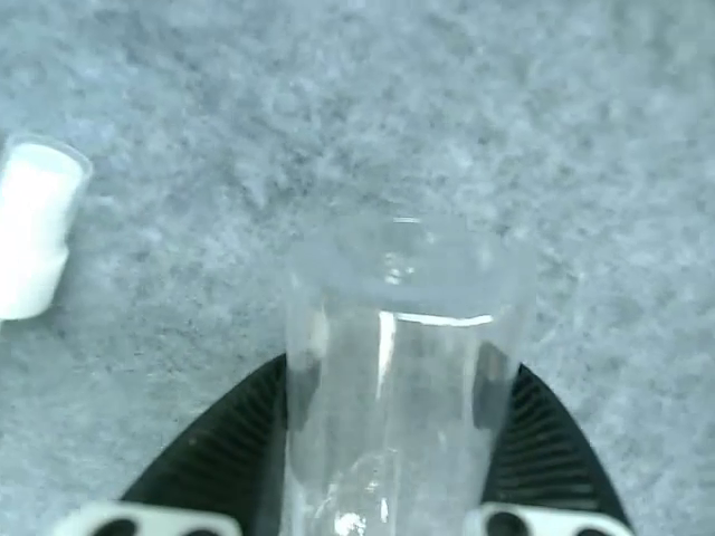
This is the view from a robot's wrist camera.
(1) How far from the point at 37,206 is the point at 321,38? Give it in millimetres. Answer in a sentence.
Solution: In the real scene, the point at 321,38 and the point at 37,206 are separated by 75 millimetres, point to point.
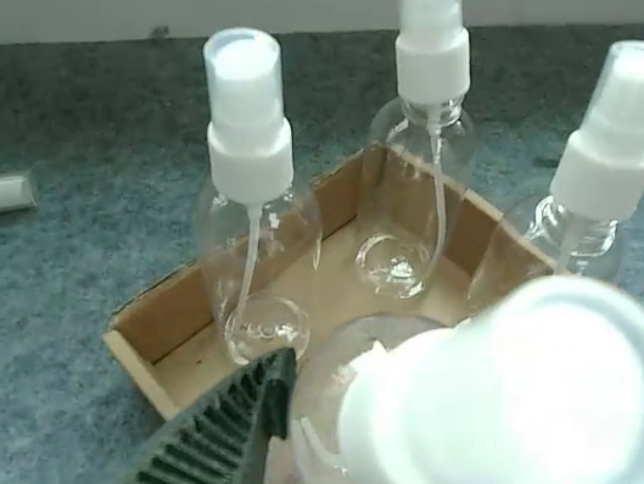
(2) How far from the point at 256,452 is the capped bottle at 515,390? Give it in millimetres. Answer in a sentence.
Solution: In the real scene, the capped bottle at 515,390 and the point at 256,452 are separated by 55 millimetres, point to point.
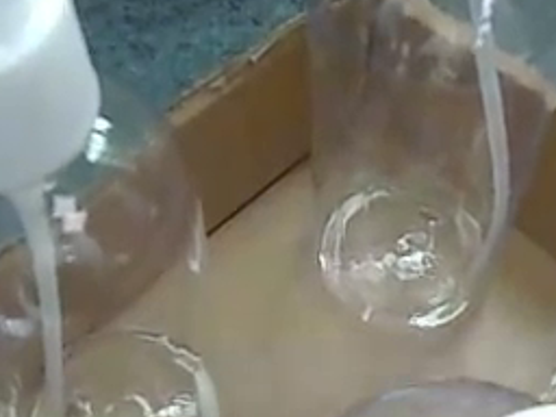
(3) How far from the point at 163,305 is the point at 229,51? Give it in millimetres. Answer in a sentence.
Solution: In the real scene, the point at 229,51 and the point at 163,305 are separated by 127 millimetres, point to point.
